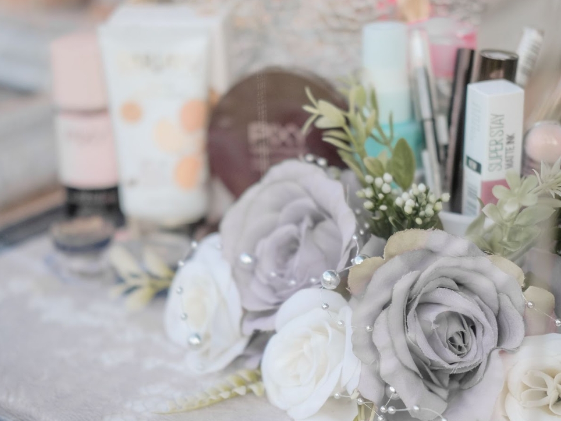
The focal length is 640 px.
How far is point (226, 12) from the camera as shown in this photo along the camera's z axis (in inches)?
19.6

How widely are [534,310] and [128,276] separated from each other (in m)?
0.31

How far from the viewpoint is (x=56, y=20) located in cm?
69

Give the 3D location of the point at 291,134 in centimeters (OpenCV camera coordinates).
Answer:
(1, -5, 46)

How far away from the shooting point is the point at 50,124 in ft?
2.43

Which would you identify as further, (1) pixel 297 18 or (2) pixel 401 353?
(1) pixel 297 18

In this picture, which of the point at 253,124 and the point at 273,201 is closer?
the point at 273,201

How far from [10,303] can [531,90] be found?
0.41m

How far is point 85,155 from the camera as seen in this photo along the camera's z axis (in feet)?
1.81

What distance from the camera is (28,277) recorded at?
0.55 metres

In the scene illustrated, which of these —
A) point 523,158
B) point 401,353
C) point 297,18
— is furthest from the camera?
point 297,18

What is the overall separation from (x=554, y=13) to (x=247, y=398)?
0.97ft

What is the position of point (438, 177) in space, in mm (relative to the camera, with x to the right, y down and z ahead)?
(101, -21, 405)

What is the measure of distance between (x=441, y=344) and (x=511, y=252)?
0.06 m

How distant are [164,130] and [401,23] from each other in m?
0.20

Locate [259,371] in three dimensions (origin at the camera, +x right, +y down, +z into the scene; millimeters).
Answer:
(-13, 100, 398)

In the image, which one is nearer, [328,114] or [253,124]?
[328,114]

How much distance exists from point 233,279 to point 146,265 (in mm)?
139

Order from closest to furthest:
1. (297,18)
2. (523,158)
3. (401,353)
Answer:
(401,353) → (523,158) → (297,18)

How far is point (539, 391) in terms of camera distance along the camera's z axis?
0.31 m

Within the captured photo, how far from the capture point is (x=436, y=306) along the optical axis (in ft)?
1.00

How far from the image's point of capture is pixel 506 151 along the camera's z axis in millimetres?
353

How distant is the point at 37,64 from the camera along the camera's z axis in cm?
75
